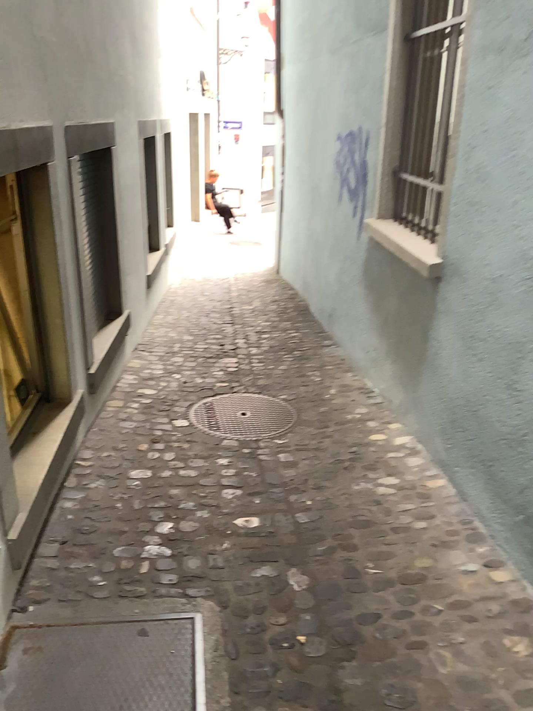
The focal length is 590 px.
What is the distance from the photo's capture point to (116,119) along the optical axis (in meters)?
4.01

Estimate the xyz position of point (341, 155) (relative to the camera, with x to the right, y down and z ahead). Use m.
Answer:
(0.64, -1.61, 4.96)

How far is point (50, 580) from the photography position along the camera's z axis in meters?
2.19

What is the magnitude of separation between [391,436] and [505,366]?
1.17 m

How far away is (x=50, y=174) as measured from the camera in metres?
2.62

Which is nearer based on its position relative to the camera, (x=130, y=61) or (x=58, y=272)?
(x=58, y=272)

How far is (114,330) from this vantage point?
13.9 feet

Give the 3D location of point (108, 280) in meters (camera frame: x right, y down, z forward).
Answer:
(-1.11, -0.47, 4.16)

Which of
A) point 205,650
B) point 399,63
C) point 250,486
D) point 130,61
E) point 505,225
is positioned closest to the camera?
point 205,650

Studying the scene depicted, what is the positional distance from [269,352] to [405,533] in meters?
2.51

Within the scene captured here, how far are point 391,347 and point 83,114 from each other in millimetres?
2283

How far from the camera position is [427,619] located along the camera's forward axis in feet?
6.80

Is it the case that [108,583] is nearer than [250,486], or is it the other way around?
[108,583]

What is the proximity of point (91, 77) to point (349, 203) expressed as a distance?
2.24 metres

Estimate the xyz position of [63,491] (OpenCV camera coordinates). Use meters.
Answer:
(-0.94, 0.67, 2.75)

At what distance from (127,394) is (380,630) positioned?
2383 mm

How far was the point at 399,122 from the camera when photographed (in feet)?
12.8

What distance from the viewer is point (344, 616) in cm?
209

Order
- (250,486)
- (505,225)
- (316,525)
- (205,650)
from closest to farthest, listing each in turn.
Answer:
(205,650) < (505,225) < (316,525) < (250,486)

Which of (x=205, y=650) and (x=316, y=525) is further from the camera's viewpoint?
(x=316, y=525)

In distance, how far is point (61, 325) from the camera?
287 centimetres

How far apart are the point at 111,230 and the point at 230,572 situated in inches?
105

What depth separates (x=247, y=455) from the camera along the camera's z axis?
10.6 feet
